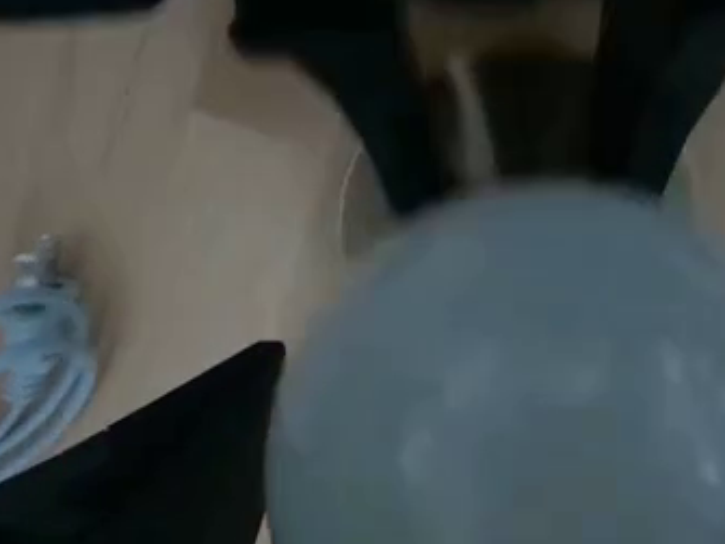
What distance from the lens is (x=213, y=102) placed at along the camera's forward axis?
206 millimetres

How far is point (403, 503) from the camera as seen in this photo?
6.8 centimetres

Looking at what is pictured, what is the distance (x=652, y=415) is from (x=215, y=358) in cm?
17.6

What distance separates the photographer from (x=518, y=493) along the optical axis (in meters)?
0.066

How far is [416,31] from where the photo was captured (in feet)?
0.632

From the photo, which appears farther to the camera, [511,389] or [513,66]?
[513,66]

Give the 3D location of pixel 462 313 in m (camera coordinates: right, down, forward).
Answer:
(0.010, 0.004, 0.067)

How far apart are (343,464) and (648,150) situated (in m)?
0.108

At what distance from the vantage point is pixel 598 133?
0.159 metres

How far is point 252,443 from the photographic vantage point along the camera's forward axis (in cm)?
9.3

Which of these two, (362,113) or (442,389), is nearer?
(442,389)

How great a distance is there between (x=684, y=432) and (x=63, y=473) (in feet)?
0.190

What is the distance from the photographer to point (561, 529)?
0.065 metres

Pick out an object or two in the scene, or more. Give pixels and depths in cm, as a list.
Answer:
- lightbulb (565, 408): 6.4 cm

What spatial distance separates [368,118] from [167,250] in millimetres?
93

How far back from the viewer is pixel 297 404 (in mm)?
77

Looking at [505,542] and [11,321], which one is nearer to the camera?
[505,542]

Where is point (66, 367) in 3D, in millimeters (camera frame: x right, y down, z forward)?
(-92, 30, 230)
